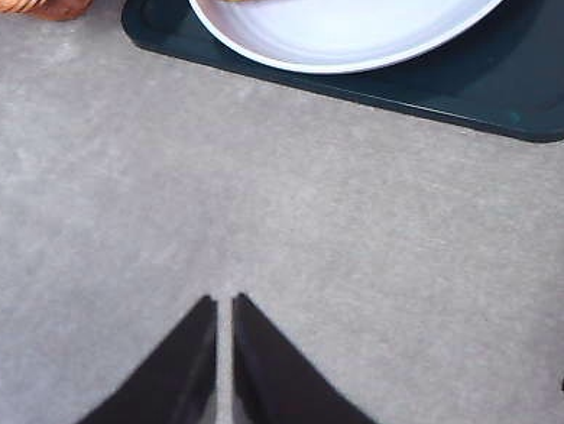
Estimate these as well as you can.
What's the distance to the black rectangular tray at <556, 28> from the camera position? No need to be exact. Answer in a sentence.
I'd estimate 32 centimeters.
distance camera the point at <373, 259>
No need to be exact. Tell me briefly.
31 centimeters.
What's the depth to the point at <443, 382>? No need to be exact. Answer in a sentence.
Its depth is about 28 centimeters.
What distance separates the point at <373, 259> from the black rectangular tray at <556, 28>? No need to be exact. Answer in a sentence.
They're about 14 centimeters apart.
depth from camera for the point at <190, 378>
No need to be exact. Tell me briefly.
About 9 centimeters.
